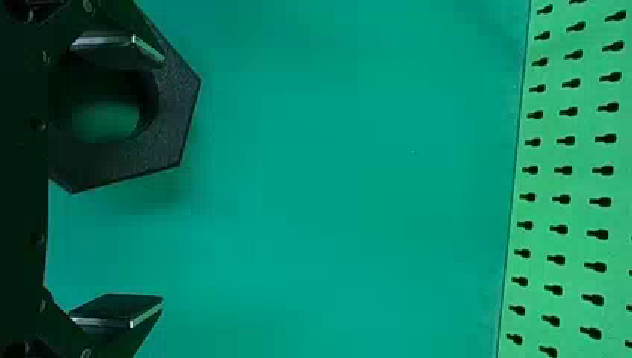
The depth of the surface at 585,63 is 53.6 cm.
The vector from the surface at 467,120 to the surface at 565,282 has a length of 30.9 cm.
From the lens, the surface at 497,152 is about 56.8 cm away.
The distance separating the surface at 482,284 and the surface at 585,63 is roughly 41.4 cm.
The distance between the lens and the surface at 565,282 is 51.8 cm.
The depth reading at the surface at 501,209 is 58.0 cm.
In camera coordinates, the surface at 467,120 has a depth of 53.0 cm.
